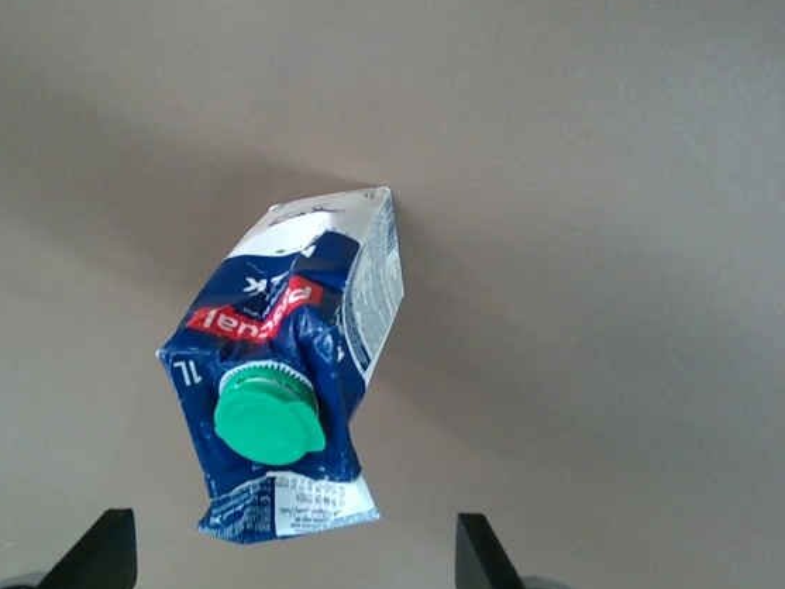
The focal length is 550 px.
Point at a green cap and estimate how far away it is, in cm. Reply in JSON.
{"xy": [267, 410], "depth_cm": 15.9}
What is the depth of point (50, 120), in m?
0.324
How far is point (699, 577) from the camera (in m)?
0.418
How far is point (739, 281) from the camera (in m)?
0.315
